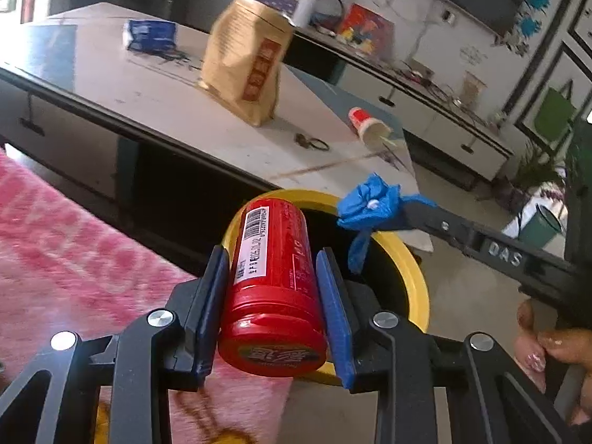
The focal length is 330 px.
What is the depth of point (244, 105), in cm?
70.9
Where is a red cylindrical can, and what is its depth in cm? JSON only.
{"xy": [274, 332], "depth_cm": 8.2}
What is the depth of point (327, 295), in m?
0.096
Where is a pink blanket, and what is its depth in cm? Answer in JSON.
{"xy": [31, 267], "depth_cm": 18.3}
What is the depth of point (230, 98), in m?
0.711
